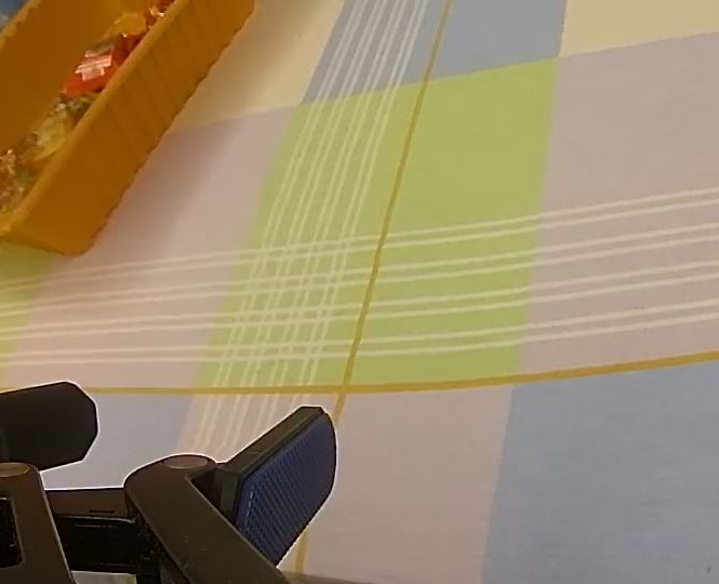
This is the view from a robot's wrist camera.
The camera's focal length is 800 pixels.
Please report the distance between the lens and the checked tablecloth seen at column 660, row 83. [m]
The camera is 0.339 m from the checked tablecloth seen at column 660, row 83.
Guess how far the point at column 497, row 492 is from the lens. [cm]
Maybe 27.0 cm.
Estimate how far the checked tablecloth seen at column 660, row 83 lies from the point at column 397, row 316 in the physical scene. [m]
About 0.158 m apart.
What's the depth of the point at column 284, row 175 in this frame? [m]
Roughly 0.416 m.
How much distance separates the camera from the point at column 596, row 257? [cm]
Somewhere near 30.4 cm.
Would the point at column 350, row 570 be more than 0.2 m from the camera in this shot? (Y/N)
Y
